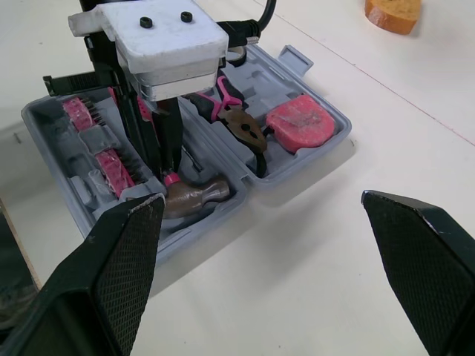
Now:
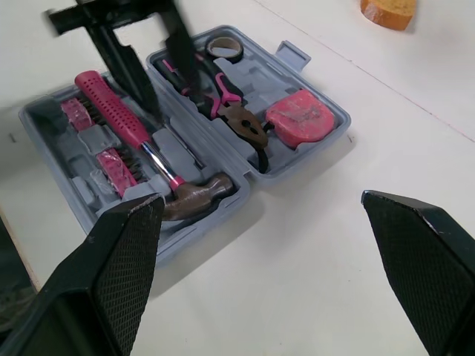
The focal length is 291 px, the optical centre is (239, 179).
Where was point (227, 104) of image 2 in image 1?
[228, 108]
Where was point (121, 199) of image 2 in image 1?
[118, 200]
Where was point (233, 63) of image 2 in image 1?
[235, 66]
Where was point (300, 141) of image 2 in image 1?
[300, 146]
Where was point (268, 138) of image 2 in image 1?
[267, 142]
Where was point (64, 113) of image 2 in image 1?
[65, 113]
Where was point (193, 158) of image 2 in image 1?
[191, 160]
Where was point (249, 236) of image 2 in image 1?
[245, 240]
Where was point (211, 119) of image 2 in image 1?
[211, 122]
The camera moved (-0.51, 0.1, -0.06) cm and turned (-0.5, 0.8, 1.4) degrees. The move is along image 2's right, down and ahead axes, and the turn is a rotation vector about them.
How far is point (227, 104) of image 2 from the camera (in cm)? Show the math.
Match in image 1: (228, 108)
Lens distortion: small
With the camera's turn undone = (228, 108) rotated by (0.5, -0.8, -1.4) degrees = (222, 106)
Shift in x = 222 - 227 = -5 px, too small to triangulate
Estimated depth ≈ 28.6 cm
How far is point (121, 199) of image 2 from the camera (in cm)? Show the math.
Match in image 1: (118, 200)
Lens distortion: small
With the camera's turn undone = (118, 200) rotated by (0.5, -0.8, -1.4) degrees = (114, 201)
Shift in x = 114 - 121 = -7 px, too small to triangulate
Estimated depth ≈ 22.9 cm
